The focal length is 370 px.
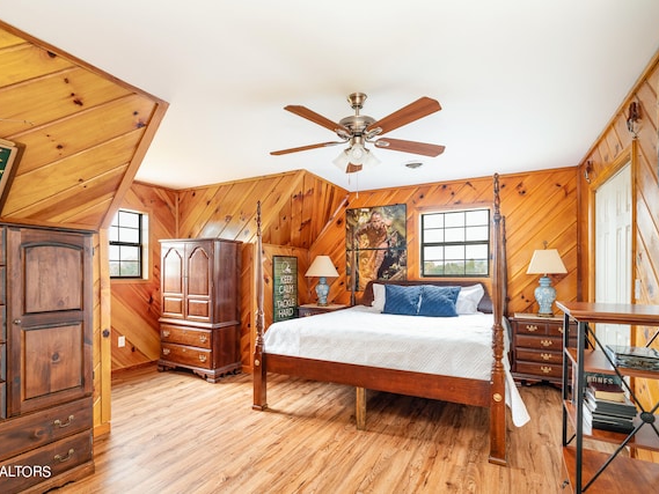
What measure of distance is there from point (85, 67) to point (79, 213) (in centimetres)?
120

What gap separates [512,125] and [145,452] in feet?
12.1

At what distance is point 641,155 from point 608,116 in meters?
0.68

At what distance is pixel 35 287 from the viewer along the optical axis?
212 centimetres

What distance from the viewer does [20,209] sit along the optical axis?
241cm

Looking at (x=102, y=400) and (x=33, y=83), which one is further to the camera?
(x=102, y=400)

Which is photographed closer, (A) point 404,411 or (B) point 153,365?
(A) point 404,411

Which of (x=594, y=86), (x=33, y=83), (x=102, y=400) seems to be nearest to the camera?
(x=33, y=83)

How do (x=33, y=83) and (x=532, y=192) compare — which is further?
(x=532, y=192)

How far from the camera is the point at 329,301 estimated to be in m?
5.55

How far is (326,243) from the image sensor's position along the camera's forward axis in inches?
224

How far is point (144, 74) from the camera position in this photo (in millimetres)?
2127

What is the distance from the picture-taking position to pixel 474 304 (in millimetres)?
4486

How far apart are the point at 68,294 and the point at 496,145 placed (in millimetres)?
3631

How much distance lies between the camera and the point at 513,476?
234cm

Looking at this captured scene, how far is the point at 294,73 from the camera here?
2158 mm

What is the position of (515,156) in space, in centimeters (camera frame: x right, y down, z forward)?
(192, -93, 393)

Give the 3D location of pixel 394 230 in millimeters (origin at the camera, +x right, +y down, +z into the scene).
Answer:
(893, -225, 5221)

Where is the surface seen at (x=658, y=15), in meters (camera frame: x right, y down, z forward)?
(1.48, -1.04, 1.73)

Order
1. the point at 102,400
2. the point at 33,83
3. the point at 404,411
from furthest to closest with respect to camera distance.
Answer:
the point at 404,411, the point at 102,400, the point at 33,83

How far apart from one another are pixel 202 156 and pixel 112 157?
120cm

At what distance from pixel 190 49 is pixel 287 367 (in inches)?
99.9

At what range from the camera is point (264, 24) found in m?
1.72
